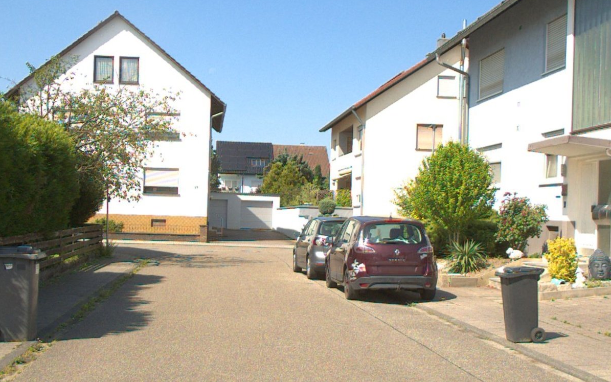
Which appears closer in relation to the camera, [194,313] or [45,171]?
[194,313]

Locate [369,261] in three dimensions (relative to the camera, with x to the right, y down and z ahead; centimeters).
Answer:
(124, 131, 1605)

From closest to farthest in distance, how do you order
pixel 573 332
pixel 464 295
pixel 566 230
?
pixel 573 332 < pixel 464 295 < pixel 566 230

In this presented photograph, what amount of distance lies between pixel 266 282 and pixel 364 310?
5188 mm

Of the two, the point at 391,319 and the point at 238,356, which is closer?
the point at 238,356

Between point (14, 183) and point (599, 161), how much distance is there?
12686 millimetres

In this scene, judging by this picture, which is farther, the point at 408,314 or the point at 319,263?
the point at 319,263

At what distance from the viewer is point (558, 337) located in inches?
450

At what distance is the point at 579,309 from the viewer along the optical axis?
565 inches

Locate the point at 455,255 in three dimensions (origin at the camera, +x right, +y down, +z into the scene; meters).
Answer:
(3.71, 1.54, 20.73)

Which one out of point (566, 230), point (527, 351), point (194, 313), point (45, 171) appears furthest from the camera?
point (566, 230)

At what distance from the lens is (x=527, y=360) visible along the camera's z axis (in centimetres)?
972

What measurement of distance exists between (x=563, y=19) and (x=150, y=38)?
26.3 m

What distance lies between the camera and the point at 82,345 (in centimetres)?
941

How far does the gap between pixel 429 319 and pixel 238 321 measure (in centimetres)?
335

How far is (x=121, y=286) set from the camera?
56.9 ft

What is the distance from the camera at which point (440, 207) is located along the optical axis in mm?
21272

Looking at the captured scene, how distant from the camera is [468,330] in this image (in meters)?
12.4

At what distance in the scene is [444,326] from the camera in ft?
41.5

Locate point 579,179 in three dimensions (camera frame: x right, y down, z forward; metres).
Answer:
(6.47, -0.24, 20.05)

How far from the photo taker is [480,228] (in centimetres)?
2246

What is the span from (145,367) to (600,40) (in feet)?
46.6

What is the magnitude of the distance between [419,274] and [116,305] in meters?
5.87
